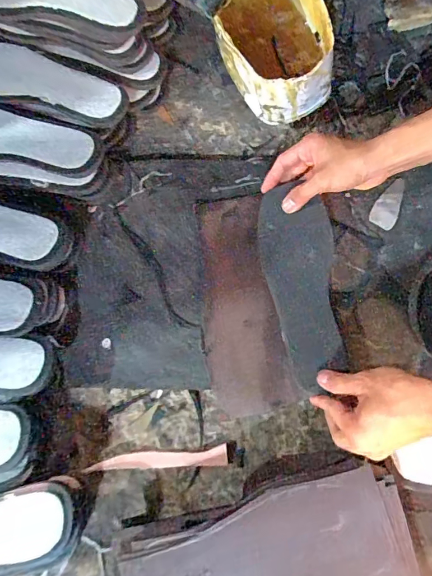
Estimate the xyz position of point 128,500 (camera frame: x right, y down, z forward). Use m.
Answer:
(-0.091, 0.226, 0.518)

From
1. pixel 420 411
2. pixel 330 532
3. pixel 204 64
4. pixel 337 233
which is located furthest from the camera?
pixel 204 64

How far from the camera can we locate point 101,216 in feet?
1.823

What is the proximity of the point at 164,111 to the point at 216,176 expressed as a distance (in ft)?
0.446

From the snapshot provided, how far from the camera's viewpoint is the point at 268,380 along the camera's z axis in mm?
490

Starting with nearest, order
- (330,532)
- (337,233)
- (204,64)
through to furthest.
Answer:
(330,532) → (337,233) → (204,64)

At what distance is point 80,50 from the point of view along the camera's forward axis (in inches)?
20.51

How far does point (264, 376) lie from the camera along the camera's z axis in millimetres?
492

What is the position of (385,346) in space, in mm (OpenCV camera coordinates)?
(198, 64, 473)

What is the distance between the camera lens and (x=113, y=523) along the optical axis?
1.693 feet

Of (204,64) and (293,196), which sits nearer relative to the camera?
(293,196)

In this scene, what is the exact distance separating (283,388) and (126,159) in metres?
0.358

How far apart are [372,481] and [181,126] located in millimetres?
482

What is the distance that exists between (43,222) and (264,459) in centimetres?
37.0

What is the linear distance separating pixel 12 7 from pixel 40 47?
71mm

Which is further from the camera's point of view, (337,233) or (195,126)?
(195,126)

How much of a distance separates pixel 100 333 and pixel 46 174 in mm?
207

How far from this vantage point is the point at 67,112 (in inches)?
20.81

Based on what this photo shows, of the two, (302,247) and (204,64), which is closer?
(302,247)

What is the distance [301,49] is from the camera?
0.468 metres

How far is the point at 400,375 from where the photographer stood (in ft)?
1.206

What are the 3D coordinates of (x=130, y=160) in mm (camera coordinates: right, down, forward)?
(-115, -179, 558)

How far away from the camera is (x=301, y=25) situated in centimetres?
47.5
